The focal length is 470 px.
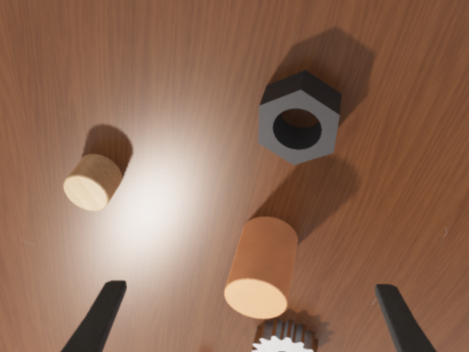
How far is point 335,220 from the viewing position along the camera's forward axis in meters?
0.29

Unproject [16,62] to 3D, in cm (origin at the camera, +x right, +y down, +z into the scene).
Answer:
(-12.3, -6.4, 27.0)

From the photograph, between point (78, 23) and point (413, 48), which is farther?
point (78, 23)

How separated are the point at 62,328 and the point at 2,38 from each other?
29.7cm

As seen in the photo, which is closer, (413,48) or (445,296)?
(413,48)

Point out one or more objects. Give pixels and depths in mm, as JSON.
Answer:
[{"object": "gear", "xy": [285, 345], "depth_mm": 363}, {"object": "cylinder", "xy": [262, 268], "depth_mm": 270}, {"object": "nut", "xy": [290, 135], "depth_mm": 248}]

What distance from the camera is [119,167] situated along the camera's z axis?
304 mm

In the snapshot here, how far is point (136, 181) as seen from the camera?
1.015ft

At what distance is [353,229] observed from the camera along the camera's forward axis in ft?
0.96

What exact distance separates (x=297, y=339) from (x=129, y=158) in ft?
0.61

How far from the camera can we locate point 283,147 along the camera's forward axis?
241 millimetres

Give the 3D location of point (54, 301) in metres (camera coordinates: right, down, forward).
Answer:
(-0.161, 0.113, 0.428)

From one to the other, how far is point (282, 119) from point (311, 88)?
3.3cm

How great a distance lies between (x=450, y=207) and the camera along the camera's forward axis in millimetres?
266

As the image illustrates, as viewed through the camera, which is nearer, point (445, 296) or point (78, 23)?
point (78, 23)

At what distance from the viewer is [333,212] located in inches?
11.35

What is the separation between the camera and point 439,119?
0.767 feet

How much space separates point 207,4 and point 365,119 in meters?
0.10
